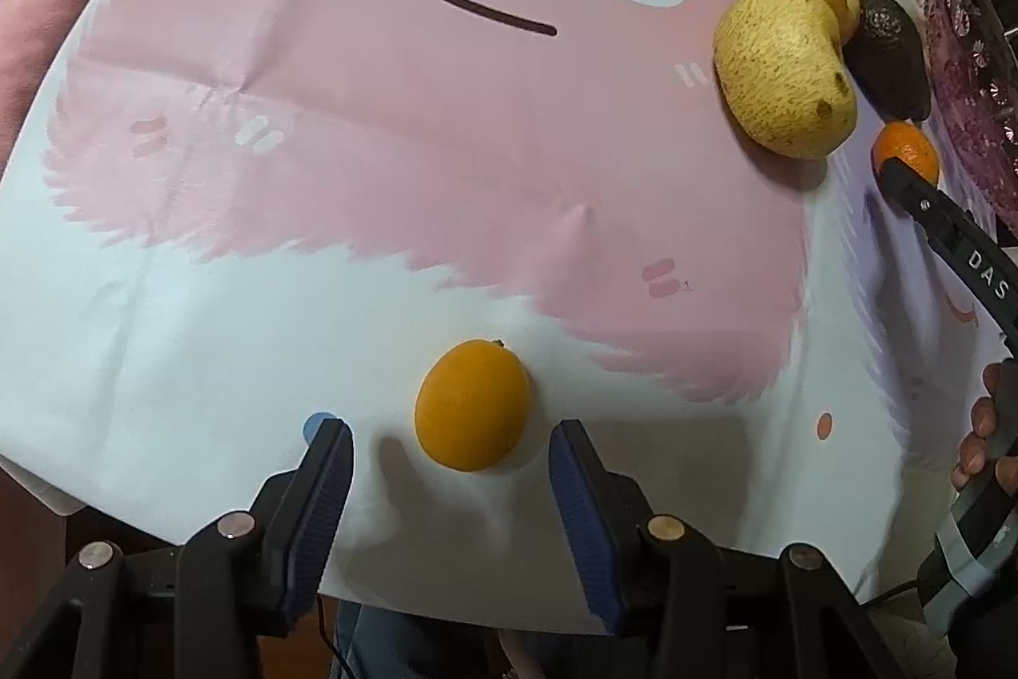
**Question:** Is the breadth of the small orange kumquat smaller than 2 centimetres? Reply YES or NO.
**Answer:** NO

**Question:** Measure the small orange kumquat located at column 472, row 404 to the cartoon-face cloth located at column 368, row 126, straight line. [centimeters]
**Answer:** ~9.3 centimetres

**Question:** Which would the camera see as farther away: the small orange kumquat or the cartoon-face cloth?
**Answer:** The cartoon-face cloth

